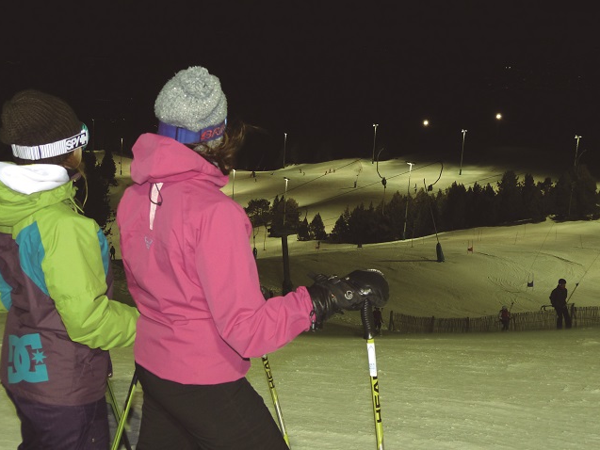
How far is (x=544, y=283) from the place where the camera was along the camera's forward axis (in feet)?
114

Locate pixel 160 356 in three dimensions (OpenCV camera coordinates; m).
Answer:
(-0.45, 0.43, 2.43)

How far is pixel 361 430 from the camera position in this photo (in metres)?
5.08

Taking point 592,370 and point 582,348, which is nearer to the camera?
point 592,370

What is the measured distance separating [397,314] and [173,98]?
22.0m

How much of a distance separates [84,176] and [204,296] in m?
0.76

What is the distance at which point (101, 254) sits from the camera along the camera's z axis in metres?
2.64

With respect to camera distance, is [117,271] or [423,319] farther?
[117,271]

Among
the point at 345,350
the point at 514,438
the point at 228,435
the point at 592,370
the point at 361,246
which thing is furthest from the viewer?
the point at 361,246

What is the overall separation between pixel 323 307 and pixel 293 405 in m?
3.46

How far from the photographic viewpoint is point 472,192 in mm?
69696

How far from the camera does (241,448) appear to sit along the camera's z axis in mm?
2392

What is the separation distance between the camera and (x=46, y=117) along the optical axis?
2693 millimetres

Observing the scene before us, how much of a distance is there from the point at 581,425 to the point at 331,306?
3.69 m

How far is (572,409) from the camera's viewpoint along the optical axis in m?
5.91

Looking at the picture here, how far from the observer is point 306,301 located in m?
2.41

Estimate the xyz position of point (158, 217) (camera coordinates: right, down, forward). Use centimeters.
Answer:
(-45, -2, 238)

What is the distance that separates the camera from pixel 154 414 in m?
2.60

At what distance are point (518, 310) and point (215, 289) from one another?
2945cm

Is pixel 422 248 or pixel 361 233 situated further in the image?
pixel 361 233

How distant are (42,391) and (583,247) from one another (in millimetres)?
42665

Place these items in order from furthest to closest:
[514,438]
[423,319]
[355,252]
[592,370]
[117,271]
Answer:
[355,252] → [117,271] → [423,319] → [592,370] → [514,438]

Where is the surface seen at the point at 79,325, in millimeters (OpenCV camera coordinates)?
(-742, 338, 2522)
